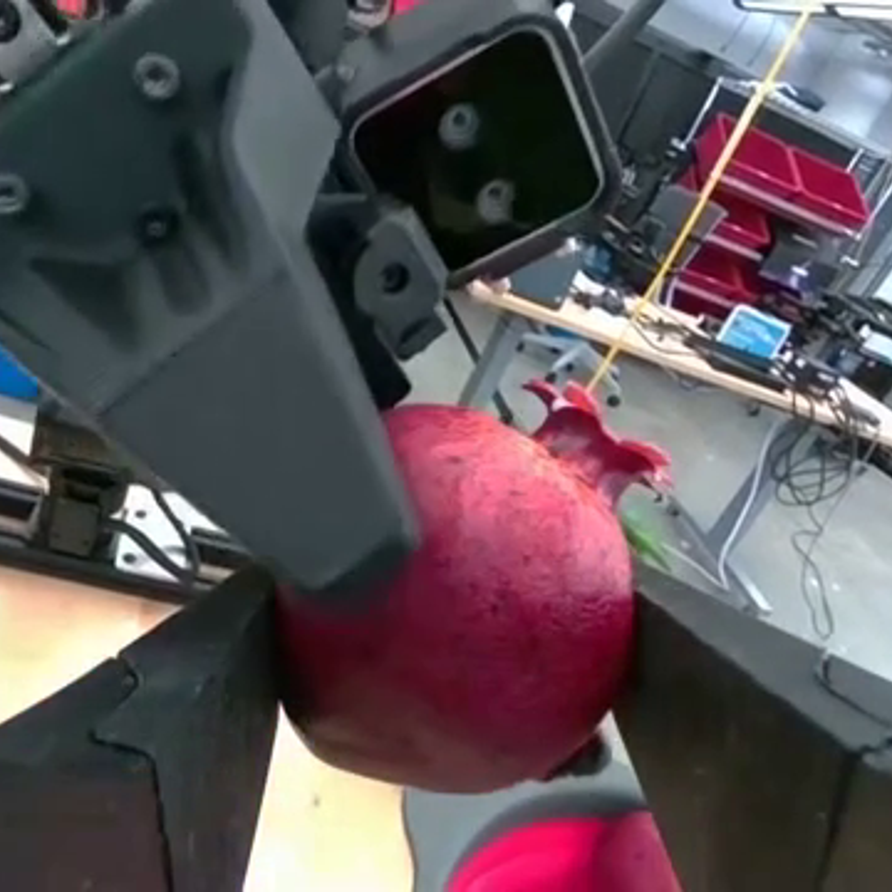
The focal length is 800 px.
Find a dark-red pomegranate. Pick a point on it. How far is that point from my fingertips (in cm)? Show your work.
Where the fingertips would meet: at (437, 587), depth ≈ 10.9 cm
Dark-red pomegranate: at (449, 680), depth ≈ 8.5 cm
Forward = object depth - fingertip depth = 8.5 - 10.9 = -2.4 cm
Right of the fingertips ≈ -0.1 cm
Down from the fingertips ≈ 0.6 cm
Straight-line distance = sqrt(forward^2 + right^2 + down^2) = sqrt((-2.4)^2 + (-0.1)^2 + 0.6^2) = 2.5 cm
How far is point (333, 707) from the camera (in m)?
0.09
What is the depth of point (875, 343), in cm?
492.6
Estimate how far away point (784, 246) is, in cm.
504.3
